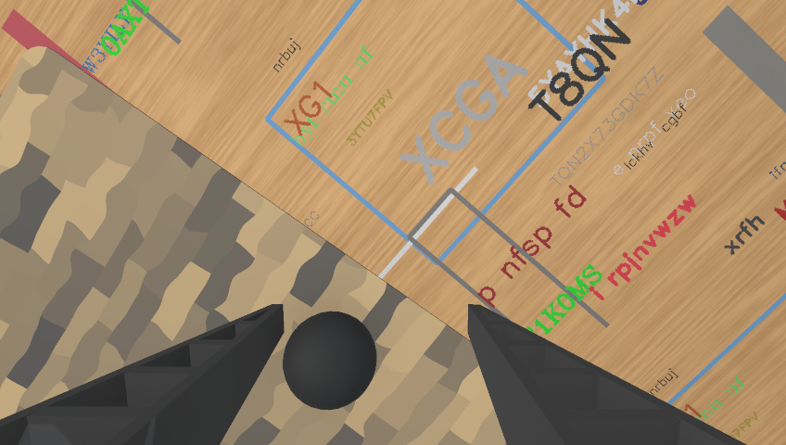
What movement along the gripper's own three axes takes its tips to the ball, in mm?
16 mm left / 8 mm down / 21 mm back
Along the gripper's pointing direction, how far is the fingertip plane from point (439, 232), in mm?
about 17 mm
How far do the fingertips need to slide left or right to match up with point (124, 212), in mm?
119 mm left
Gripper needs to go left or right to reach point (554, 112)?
right
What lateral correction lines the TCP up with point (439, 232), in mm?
29 mm right
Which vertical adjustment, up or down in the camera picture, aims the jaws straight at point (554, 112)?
up
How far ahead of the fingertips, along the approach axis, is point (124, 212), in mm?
about 18 mm
